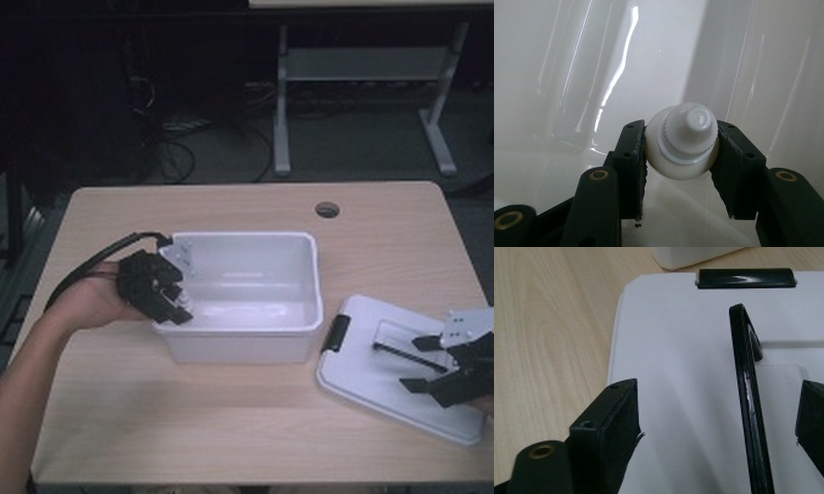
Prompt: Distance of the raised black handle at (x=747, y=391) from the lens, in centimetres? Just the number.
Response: 10.2

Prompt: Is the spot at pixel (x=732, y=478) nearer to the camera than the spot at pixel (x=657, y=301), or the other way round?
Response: spot at pixel (x=732, y=478)

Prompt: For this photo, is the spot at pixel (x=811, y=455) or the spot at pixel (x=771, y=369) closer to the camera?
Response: spot at pixel (x=811, y=455)

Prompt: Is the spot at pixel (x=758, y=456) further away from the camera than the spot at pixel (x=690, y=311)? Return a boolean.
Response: false

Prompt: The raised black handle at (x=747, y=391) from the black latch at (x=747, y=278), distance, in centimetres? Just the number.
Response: 10.8

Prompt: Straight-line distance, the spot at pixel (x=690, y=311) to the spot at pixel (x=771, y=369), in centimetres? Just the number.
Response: 6.3

